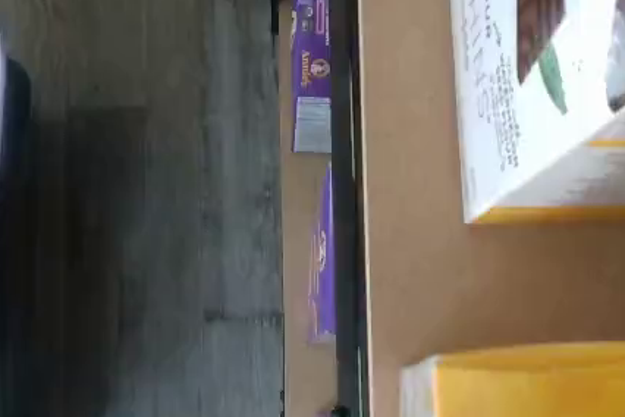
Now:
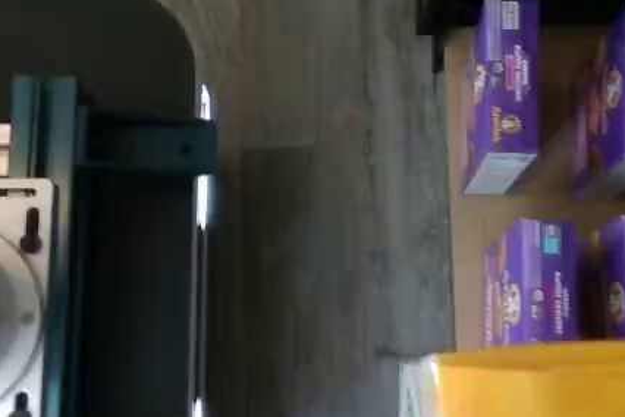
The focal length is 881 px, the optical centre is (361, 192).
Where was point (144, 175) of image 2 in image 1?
out of view
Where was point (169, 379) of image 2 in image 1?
out of view
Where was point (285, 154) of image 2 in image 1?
[114, 114]
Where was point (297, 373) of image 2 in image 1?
[121, 339]
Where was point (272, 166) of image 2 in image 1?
[100, 126]
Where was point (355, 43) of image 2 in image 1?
[191, 2]
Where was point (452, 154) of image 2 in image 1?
[283, 113]
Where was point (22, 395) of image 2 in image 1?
out of view
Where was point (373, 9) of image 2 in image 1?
out of view
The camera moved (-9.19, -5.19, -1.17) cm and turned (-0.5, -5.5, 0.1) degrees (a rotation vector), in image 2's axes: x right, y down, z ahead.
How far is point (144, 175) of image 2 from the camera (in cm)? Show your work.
Match in image 1: out of view, so can't triangulate
Estimated depth ≈ 65.5 cm
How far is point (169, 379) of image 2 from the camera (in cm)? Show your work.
Match in image 1: out of view, so can't triangulate
Estimated depth ≈ 64.6 cm
